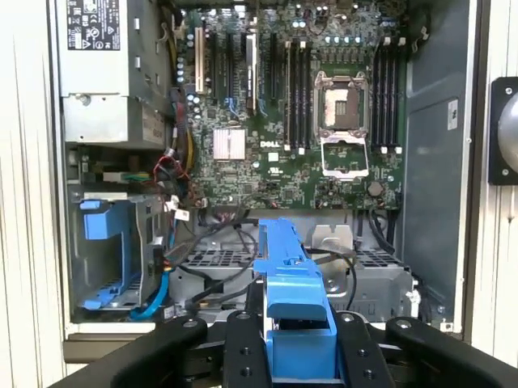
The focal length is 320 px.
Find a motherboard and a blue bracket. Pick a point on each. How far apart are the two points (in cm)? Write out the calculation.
Motherboard: pixel (292, 85), depth ~ 45.2 cm
Blue bracket: pixel (303, 355), depth ~ 9.9 cm
Offset across the image ~ 21.2 cm
Depth offset = 45.2 - 9.9 = 35.3 cm
Distance = sqrt(offset across the image**2 + depth offset**2) = sqrt(21.2**2 + 35.3**2) = 41.2 cm
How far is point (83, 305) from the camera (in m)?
0.333
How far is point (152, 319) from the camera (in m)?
0.330
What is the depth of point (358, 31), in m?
0.448
